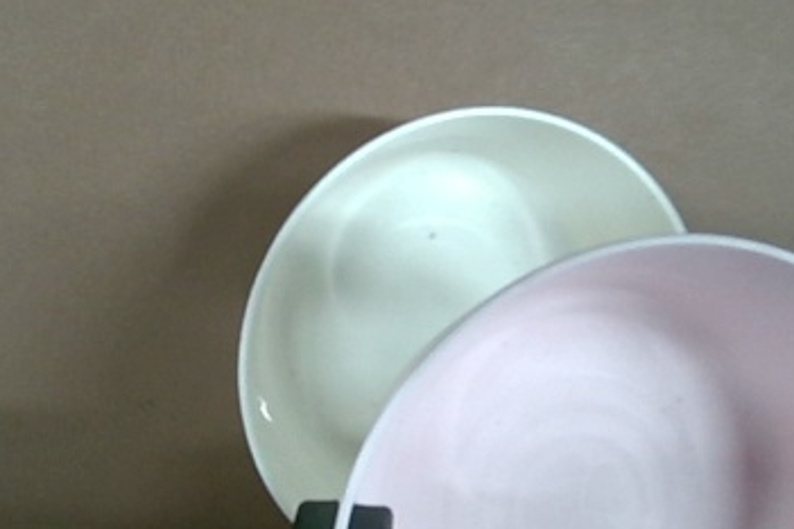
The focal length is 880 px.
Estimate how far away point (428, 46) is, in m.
0.233
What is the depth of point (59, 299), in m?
0.217
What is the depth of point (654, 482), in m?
0.180
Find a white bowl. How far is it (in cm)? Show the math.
Pixel: (464, 200)
Opposite edges: (242, 406), (591, 133)
Size in pixels = sqrt((591 - 242)^2 + (406 - 133)^2) = 443 px
Real size ≈ 11.1 cm
Depth = focal length * real size / size in pixels = 880 * 11.1 / 443 = 22.0 cm
